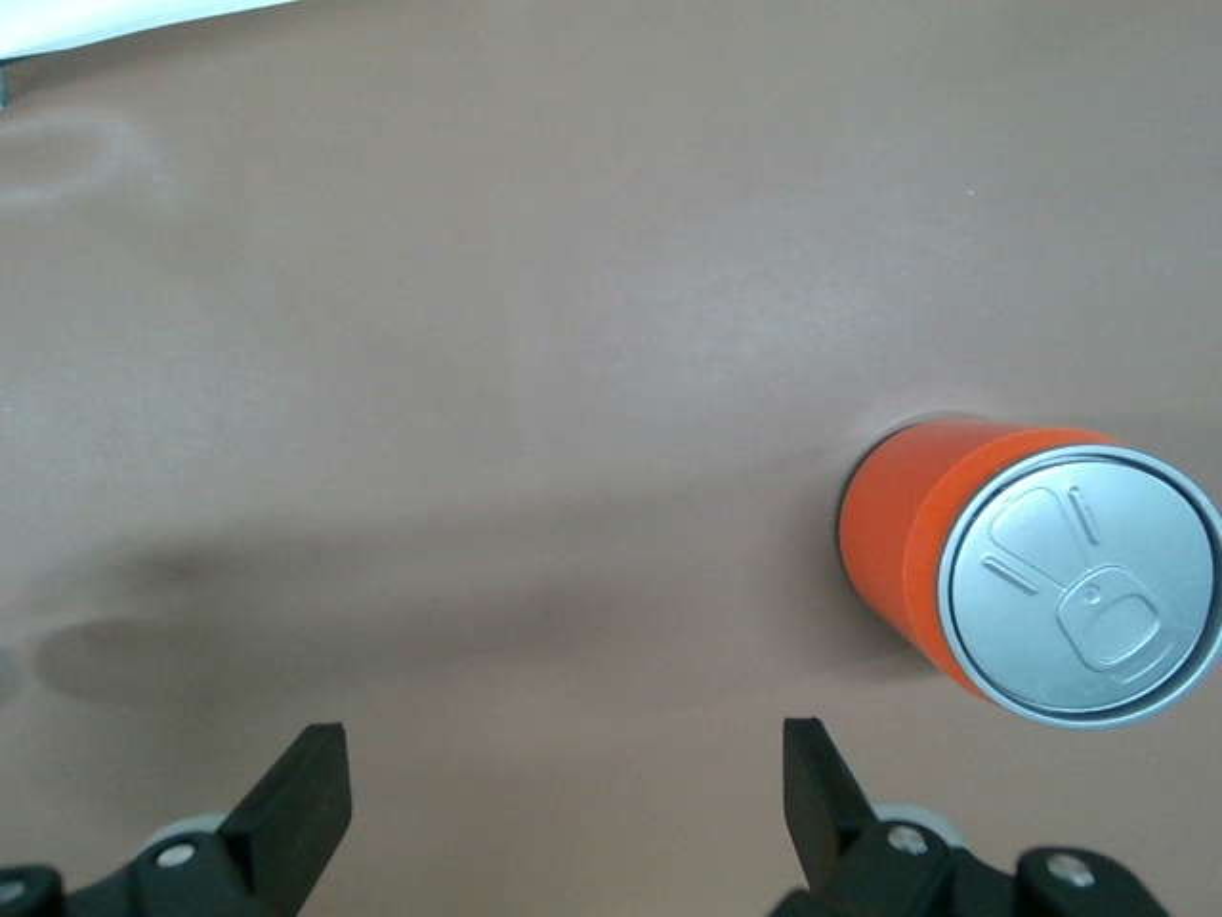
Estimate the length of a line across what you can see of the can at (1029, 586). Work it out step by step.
True size ≈ 16.8 cm
Endpoints: (1018, 713), (1043, 429)
Size in the image = √((1043 − 1018)² + (713 − 429)²) = 285 px
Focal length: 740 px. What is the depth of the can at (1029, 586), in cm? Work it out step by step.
Distance = focal length × true size ÷ size in the image = 740 × 16.8 ÷ 285 = 43.6 cm
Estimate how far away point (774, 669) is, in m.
0.64
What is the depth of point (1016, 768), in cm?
63.2
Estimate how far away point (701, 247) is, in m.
0.62
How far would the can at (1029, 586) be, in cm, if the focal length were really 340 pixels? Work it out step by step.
Distance = focal length × true size ÷ size in the image = 340 × 16.8 ÷ 285 = 20.0 cm
